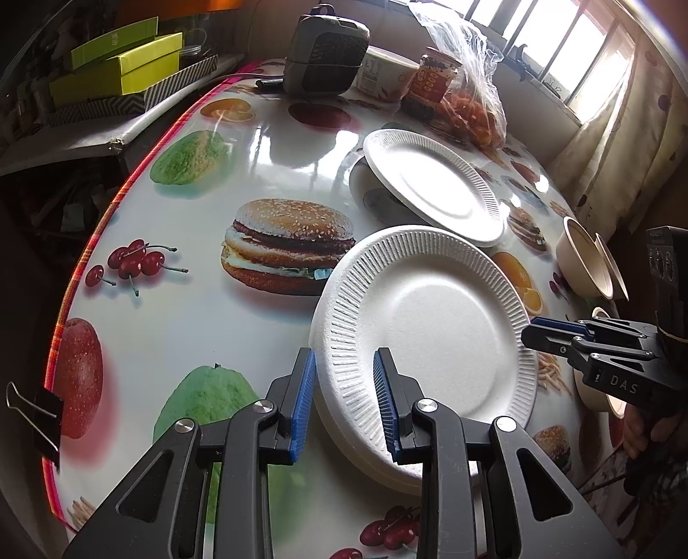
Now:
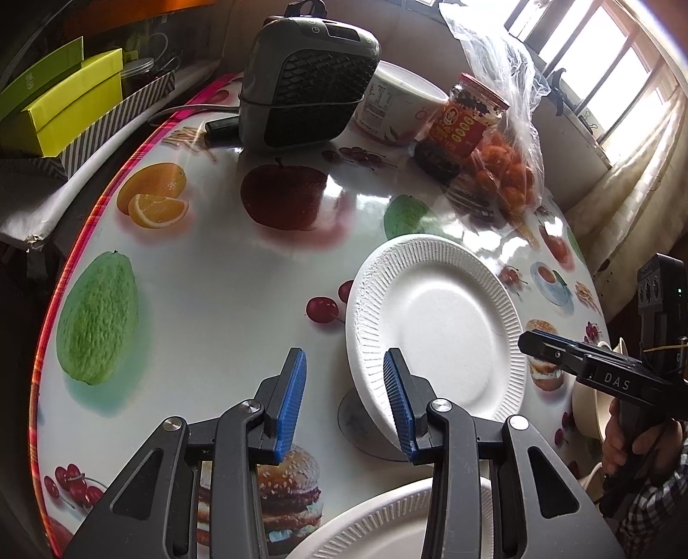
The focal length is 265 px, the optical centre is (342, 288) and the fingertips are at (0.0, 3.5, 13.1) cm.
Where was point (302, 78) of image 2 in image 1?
[326, 48]
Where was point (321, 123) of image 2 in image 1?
[337, 78]
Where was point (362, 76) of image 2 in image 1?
[360, 50]
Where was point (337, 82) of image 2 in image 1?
[346, 53]
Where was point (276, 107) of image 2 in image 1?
[310, 64]
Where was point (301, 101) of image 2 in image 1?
[325, 62]
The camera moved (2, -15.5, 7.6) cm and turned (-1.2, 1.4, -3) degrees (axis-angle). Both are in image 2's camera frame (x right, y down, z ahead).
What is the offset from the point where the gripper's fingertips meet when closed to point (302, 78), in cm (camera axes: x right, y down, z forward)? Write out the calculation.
In image 1: (326, 48)
Lens distortion: too large to triangulate
Depth by eye ≈ 15.1 cm
Right of the camera ≈ -3.0 cm
Down from the camera ≈ -15.8 cm
From the fingertips = (right, down, depth) - fingertips = (-3.0, -15.8, 15.1) - (0.0, 3.5, 13.1) = (-3.0, -19.3, 2.0) cm
Between the fingers? no
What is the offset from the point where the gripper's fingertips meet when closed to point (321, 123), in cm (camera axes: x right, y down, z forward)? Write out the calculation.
In image 1: (337, 78)
Lens distortion: too large to triangulate
Depth by eye ≈ 20.9 cm
Right of the camera ≈ -1.9 cm
Down from the camera ≈ -15.2 cm
From the fingertips = (right, down, depth) - fingertips = (-1.9, -15.2, 20.9) - (0.0, 3.5, 13.1) = (-1.9, -18.7, 7.8) cm
Between the fingers? no
